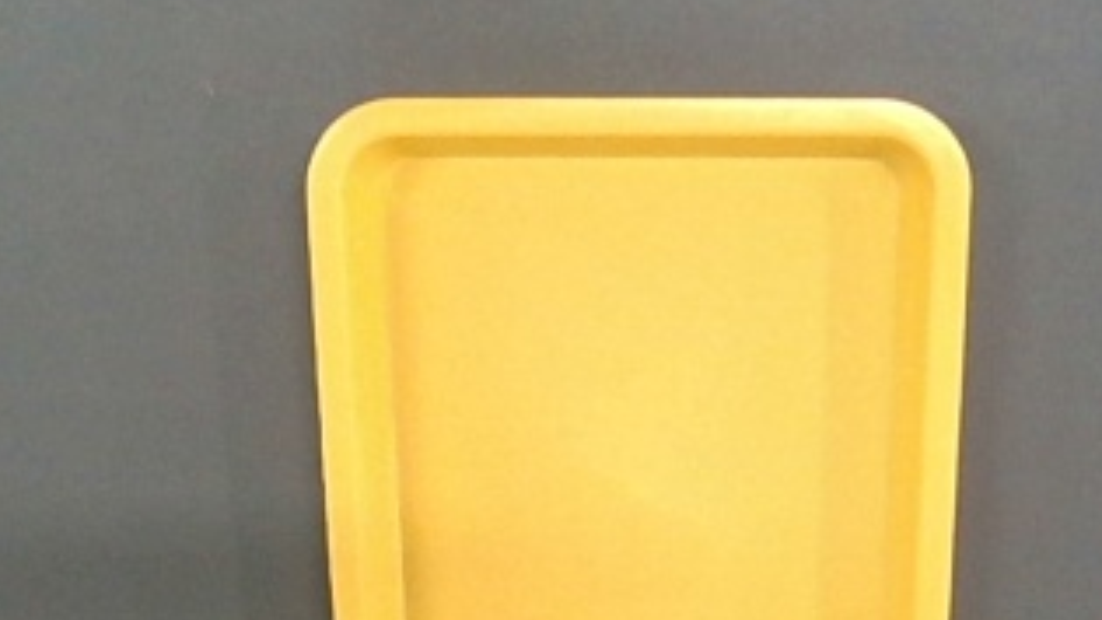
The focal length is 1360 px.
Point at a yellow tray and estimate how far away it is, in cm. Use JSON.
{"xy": [638, 345], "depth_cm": 58.1}
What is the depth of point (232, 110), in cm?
56.3
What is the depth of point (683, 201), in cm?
56.6
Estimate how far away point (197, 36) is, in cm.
55.6
